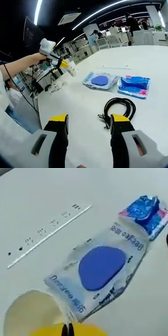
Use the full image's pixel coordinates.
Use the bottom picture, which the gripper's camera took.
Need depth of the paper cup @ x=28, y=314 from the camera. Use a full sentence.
The paper cup @ x=28, y=314 appears at a camera distance of 13.3cm.

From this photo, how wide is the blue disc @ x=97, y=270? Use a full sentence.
The true width of the blue disc @ x=97, y=270 is 7.2cm.

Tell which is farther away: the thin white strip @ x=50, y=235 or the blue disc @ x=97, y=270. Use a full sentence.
Of the thin white strip @ x=50, y=235 and the blue disc @ x=97, y=270, the one sitting further away is the thin white strip.

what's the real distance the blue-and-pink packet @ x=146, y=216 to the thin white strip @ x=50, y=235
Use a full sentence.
From the blue-and-pink packet @ x=146, y=216 to the thin white strip @ x=50, y=235 it is 25.0cm.

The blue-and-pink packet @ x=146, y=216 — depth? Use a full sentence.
Looking through the camera, the blue-and-pink packet @ x=146, y=216 is about 32.4cm away.

